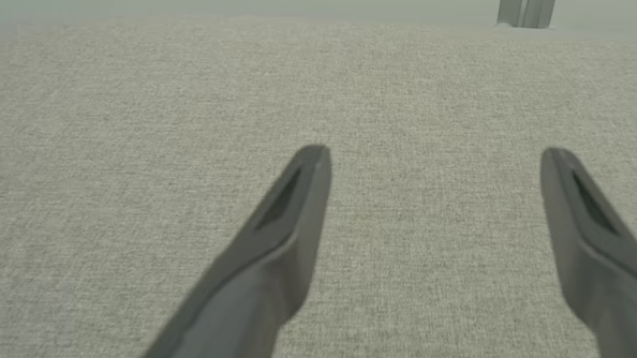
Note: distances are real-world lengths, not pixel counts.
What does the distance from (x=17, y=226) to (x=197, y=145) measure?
0.084 metres

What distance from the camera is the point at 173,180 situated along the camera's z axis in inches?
10.53

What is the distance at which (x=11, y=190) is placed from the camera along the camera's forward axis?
27.3 cm

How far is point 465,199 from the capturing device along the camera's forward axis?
9.51 inches

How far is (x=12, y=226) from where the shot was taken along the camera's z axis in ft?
0.833

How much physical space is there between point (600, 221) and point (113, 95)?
306mm

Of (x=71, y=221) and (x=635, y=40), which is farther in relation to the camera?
(x=635, y=40)

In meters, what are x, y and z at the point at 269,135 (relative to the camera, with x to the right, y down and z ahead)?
(-0.025, -0.024, 0.289)

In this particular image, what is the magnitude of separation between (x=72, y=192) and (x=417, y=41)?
0.244 metres

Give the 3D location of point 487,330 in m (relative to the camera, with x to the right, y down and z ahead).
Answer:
(0.063, 0.057, 0.193)

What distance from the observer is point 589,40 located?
386 millimetres

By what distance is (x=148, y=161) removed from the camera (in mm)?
279

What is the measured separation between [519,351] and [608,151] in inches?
5.39

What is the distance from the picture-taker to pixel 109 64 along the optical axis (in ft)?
1.199

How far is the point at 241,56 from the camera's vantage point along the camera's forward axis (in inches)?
14.41

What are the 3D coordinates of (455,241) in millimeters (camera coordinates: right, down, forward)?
(59, 27, 224)

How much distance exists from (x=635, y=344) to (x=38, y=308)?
0.215m

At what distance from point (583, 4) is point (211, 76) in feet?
1.873

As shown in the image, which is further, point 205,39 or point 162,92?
point 205,39

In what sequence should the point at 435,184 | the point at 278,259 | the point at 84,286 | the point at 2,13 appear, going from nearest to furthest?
the point at 278,259 → the point at 84,286 → the point at 435,184 → the point at 2,13

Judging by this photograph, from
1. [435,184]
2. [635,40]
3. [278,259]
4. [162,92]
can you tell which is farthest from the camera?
[635,40]

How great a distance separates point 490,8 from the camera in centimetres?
69.6

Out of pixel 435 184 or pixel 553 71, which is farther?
pixel 553 71
